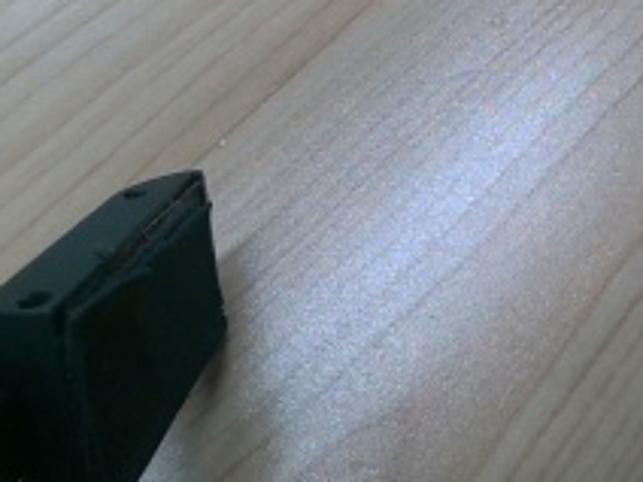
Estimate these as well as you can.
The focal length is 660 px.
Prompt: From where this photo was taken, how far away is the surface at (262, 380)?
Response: Roughly 10.1 cm.

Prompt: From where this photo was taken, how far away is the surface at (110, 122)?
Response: Roughly 12.3 cm.

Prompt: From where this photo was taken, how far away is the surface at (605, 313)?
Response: Roughly 9.7 cm.

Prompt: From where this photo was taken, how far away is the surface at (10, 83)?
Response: Roughly 12.9 cm.

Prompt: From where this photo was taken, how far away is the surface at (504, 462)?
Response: Roughly 9.1 cm.

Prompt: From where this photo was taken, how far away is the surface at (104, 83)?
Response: Roughly 12.6 cm.

